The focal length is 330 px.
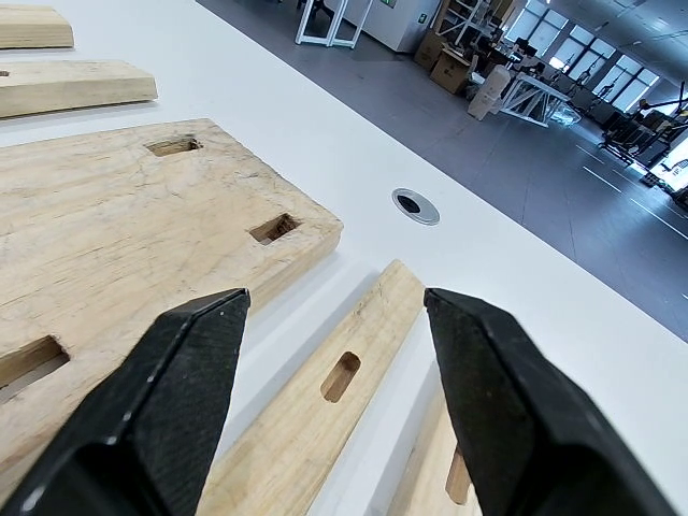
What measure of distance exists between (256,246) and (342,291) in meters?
0.07

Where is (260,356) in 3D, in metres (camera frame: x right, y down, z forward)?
(-0.041, 0.040, 0.169)

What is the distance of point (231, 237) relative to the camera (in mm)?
177

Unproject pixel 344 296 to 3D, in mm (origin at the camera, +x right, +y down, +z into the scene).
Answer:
(2, 12, 219)

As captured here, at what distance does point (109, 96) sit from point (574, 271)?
495 millimetres

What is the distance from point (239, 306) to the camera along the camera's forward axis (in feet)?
0.32

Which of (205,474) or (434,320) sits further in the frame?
(434,320)

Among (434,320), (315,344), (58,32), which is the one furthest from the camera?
(58,32)

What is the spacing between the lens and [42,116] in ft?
0.72

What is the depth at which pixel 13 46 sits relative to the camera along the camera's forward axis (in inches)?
9.52

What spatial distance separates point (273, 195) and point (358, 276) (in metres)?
0.08

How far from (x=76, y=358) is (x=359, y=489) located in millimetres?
124

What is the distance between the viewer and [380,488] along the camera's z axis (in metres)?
0.15

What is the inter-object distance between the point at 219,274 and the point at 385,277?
0.10 metres

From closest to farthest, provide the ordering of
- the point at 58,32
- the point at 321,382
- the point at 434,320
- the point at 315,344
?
the point at 434,320 < the point at 321,382 < the point at 315,344 < the point at 58,32

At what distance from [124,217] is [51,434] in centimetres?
9.9

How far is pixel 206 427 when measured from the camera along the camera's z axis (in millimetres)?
73

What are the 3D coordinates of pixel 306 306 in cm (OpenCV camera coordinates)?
(-2.1, 1.8, 20.1)

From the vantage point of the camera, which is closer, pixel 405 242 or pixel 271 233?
pixel 271 233

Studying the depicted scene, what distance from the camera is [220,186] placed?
0.20m

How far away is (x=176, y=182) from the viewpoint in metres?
0.19

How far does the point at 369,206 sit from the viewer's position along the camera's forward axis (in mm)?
307
